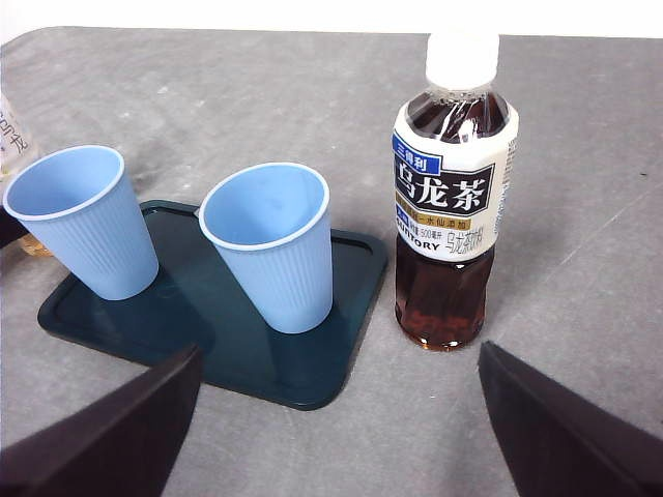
Compared with the fingertips, the dark tea bottle located at <454, 197> sits off to the side by 0.054 metres to the right.
The approach depth from the fingertips to the dark tea bottle located at <454, 197> is about 0.113 metres.
